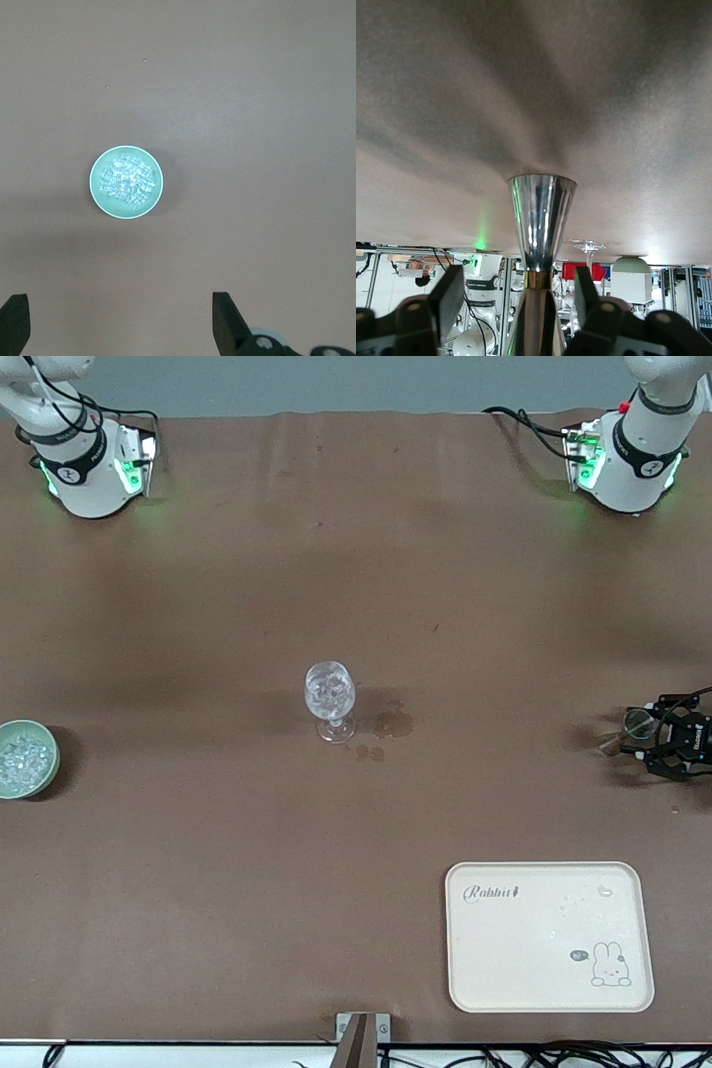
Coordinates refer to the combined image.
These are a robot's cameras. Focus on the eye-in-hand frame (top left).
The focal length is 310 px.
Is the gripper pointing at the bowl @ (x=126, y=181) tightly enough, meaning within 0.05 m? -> Yes
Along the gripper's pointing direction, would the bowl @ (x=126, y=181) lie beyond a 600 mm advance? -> No
